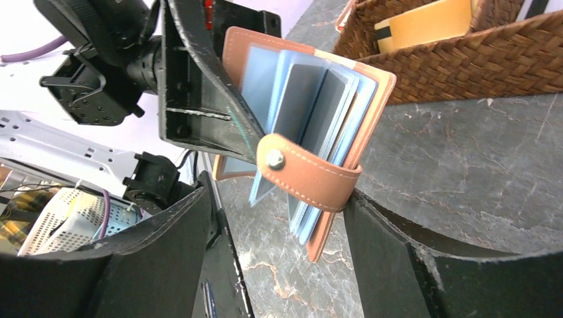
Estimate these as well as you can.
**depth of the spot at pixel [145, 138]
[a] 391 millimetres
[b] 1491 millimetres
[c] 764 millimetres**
[c]

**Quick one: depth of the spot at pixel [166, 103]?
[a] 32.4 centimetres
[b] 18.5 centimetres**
[b]

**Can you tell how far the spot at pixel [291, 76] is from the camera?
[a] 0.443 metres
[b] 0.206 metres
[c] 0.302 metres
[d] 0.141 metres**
[d]

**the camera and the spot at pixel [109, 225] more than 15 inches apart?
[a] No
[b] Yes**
[b]

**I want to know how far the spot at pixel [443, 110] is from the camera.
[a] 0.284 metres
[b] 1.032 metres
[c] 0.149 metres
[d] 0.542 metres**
[a]

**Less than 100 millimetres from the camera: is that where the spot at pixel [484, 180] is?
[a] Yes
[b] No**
[b]

